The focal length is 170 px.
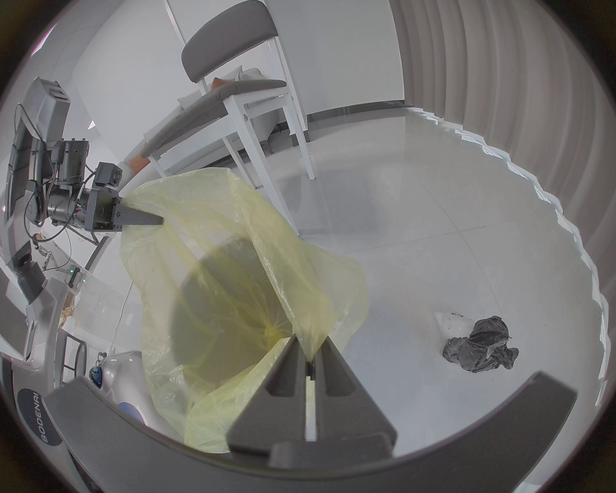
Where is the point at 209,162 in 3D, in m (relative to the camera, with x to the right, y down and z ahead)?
(-0.820, -0.709, 1.174)

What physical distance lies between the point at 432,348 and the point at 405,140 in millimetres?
1090

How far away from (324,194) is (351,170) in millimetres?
212

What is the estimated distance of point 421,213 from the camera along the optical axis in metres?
0.467

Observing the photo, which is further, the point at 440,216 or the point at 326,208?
the point at 326,208

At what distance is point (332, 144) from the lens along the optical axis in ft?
3.281

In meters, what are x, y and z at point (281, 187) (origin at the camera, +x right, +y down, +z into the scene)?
(-0.131, -0.301, 0.802)

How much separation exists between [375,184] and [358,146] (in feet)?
1.458

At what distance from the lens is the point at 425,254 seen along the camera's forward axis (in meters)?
0.385

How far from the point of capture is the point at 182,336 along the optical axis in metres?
0.168

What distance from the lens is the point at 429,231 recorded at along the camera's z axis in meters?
0.421

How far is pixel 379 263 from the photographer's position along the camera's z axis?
0.412 meters

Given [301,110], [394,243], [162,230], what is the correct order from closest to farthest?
[162,230]
[394,243]
[301,110]

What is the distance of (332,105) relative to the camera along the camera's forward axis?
4.732ft

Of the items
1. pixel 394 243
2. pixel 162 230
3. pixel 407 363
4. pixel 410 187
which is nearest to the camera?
pixel 162 230

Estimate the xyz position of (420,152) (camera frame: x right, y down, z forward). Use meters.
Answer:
(0.598, -0.503, 0.701)

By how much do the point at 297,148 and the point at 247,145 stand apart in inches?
38.01

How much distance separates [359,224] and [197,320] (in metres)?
0.480

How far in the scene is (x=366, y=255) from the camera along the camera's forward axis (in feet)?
1.435

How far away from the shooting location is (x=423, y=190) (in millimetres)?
525

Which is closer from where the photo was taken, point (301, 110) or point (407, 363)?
point (407, 363)

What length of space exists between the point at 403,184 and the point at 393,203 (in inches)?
5.24

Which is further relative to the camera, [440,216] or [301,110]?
[301,110]
